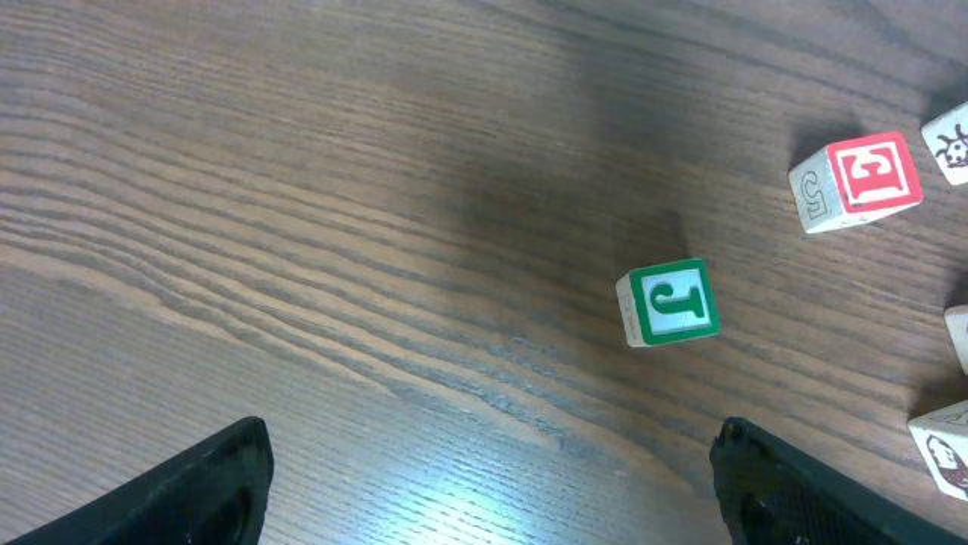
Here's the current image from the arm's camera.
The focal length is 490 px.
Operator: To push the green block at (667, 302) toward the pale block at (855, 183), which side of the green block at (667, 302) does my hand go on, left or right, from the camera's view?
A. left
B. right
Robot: A
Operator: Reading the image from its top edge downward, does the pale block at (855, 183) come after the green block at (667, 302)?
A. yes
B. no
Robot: B
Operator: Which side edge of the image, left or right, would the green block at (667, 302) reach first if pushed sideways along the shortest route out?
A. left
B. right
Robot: B
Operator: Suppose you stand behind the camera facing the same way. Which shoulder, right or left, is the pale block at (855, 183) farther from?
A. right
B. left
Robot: B
